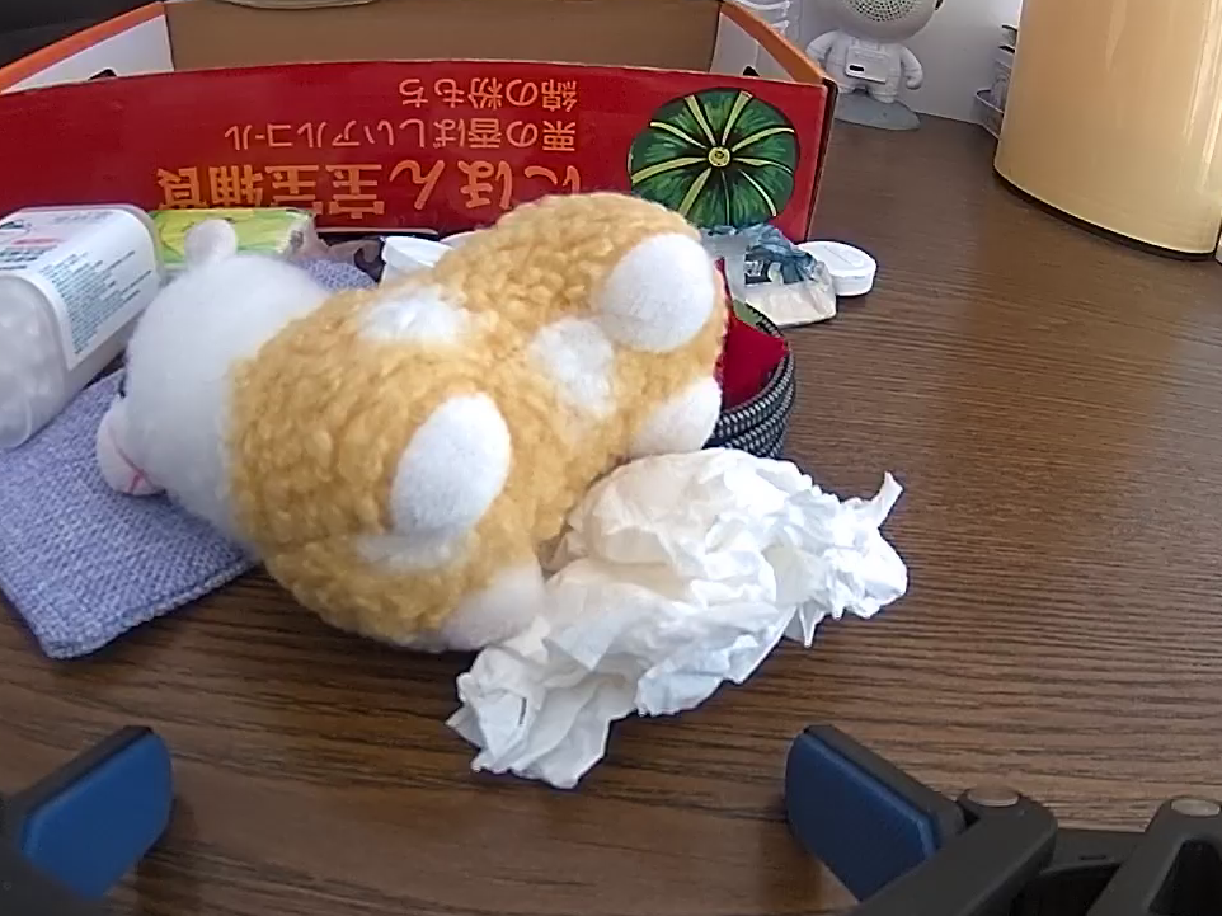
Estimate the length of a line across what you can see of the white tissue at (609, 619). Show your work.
Actual span ≈ 7.4 cm
Endpoints: (459, 705), (828, 494)
Apparent span = sqrt((828 - 459)^2 + (705 - 494)^2) = 425 px
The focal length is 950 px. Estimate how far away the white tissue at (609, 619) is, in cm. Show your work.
Distance = focal length * actual span / apparent span = 950 * 7.4 / 425 = 16.5 cm
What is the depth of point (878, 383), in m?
0.264
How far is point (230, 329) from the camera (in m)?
0.181
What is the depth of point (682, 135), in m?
0.294
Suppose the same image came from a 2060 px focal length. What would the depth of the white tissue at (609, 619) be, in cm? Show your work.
Distance = focal length * actual span / apparent span = 2060 * 7.4 / 425 = 35.9 cm
